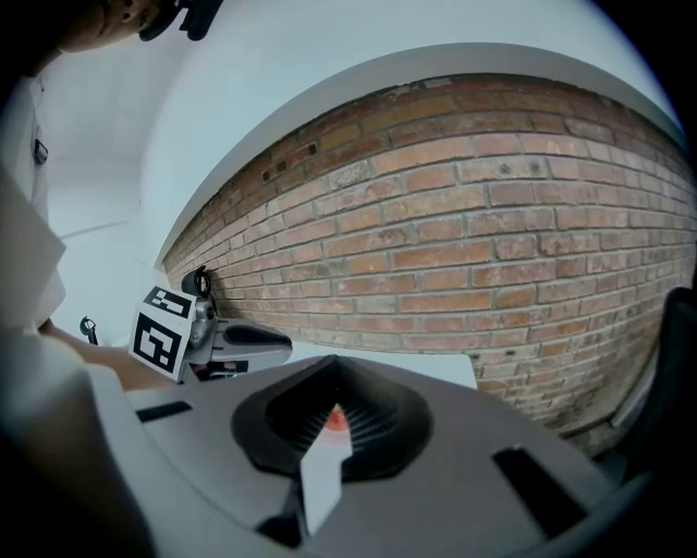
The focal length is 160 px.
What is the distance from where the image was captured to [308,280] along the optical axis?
20.12 inches

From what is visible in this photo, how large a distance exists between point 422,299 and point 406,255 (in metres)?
0.12

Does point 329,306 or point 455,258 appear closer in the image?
point 455,258

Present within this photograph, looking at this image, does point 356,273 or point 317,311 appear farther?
point 317,311

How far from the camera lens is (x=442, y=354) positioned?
15.50 inches

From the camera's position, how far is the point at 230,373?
15.6 cm

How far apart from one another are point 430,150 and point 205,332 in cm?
50.9

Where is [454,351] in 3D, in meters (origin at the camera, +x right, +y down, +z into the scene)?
(0.297, 0.201, 0.381)

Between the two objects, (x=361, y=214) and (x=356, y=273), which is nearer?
(x=361, y=214)

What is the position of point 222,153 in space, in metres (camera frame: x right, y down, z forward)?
(-0.351, -0.355, 0.335)

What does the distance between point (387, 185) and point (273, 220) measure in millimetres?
367

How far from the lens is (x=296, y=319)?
584 millimetres

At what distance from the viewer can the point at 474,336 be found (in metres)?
0.35

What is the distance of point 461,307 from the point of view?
1.145 feet

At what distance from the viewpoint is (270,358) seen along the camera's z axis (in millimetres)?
184

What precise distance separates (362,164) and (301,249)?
0.953 ft

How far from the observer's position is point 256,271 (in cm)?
60.5

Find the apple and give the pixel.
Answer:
[338,416]
